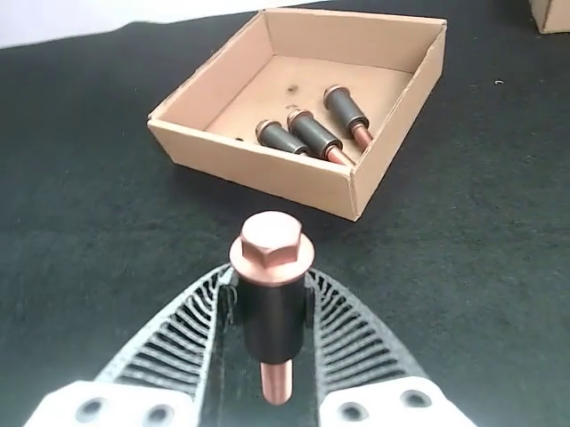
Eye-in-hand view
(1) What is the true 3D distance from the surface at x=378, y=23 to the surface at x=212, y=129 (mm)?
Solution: Roughly 144 millimeters.
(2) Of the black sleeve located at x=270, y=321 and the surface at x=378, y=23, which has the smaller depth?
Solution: The black sleeve located at x=270, y=321, I think.
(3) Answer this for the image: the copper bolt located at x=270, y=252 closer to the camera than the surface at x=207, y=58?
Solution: yep
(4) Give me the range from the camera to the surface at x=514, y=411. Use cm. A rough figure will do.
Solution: The depth is 16 centimeters.
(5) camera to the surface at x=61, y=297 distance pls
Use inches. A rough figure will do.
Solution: It's about 10 inches away.
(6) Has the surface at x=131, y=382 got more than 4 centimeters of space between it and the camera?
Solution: yep
